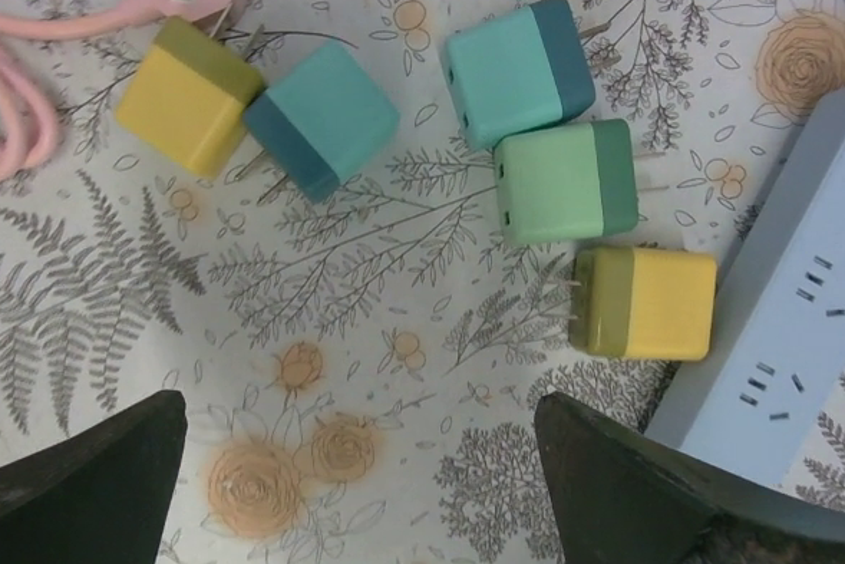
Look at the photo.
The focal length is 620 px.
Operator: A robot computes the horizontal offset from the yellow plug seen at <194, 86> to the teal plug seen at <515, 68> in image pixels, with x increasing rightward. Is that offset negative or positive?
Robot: Positive.
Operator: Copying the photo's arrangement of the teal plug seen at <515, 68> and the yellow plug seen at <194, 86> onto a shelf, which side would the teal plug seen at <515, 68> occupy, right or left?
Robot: Right.
